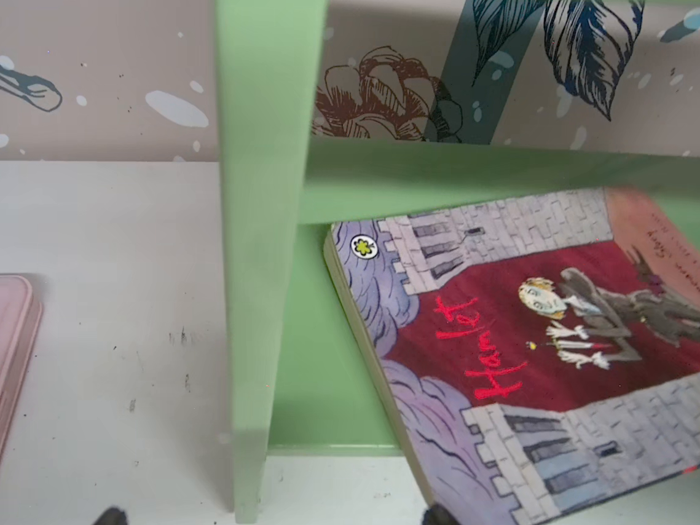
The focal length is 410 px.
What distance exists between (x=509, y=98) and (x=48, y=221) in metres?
0.500

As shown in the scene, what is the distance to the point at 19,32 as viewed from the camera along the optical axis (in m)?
0.333

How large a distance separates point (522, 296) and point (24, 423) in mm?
304

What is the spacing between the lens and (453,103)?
502 mm

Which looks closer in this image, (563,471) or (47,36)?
(563,471)

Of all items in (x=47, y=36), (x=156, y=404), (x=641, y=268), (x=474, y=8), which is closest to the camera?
(x=641, y=268)

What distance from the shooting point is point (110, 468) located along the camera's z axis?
232mm

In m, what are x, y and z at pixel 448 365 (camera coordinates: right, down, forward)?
(0.038, 0.040, 0.178)

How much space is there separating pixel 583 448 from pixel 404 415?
0.068 metres

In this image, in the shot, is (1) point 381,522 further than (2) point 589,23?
No

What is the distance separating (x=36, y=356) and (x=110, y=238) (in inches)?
4.78

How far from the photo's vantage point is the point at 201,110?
424mm

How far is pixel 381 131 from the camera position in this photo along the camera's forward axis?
500 mm

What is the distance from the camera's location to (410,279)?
198 millimetres

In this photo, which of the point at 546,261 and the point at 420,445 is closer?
the point at 420,445

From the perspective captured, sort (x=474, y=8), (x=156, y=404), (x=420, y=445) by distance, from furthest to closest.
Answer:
1. (x=474, y=8)
2. (x=156, y=404)
3. (x=420, y=445)

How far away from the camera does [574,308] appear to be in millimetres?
215

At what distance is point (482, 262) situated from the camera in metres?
0.217

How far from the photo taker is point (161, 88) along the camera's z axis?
1.309ft

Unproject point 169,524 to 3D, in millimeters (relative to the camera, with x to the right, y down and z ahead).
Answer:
(-106, 146, 222)

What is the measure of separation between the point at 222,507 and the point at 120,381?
0.110 m

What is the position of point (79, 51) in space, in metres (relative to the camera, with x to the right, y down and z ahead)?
(-0.252, -0.184, 0.357)

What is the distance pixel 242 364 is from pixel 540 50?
501 mm
